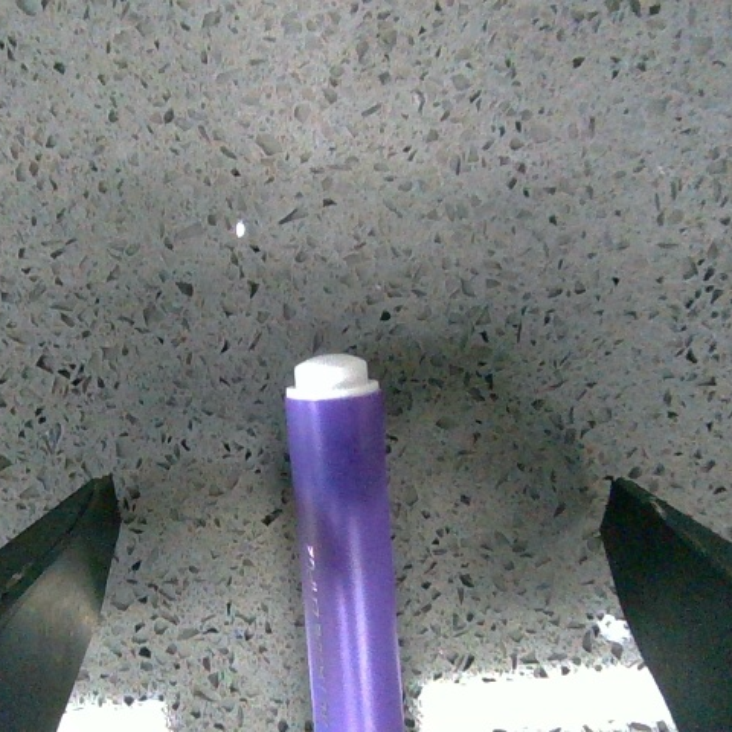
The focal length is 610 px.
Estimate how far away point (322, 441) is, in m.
0.094
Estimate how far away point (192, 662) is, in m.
0.108
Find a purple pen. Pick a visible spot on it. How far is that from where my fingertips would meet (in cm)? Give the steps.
Where the fingertips would meet: at (352, 503), depth: about 10.2 cm
Purple pen: at (334, 404), depth: about 9.3 cm
Forward = object depth - fingertip depth = 9.3 - 10.2 = -0.9 cm
Right of the fingertips: about -0.3 cm
Down from the fingertips: about -1.7 cm
Distance = sqrt(forward^2 + right^2 + down^2) = sqrt((-0.9)^2 + (-0.3)^2 + (-1.7)^2) = 1.9 cm
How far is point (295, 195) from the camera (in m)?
0.108
